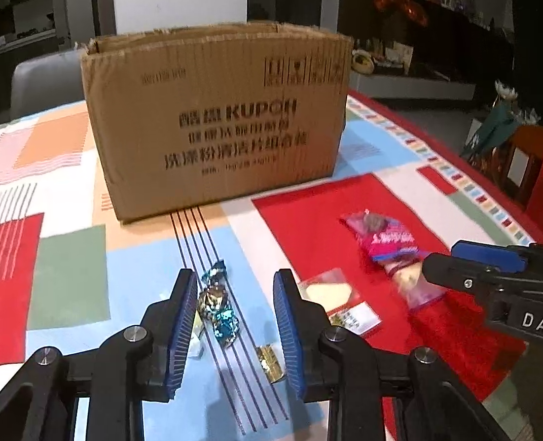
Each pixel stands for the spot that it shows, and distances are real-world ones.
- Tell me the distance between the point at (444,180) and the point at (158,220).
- 0.353 m
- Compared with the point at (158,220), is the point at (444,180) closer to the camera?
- No
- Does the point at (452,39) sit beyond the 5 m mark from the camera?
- No
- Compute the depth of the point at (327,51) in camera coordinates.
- 0.228 m
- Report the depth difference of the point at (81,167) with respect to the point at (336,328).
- 0.234 m
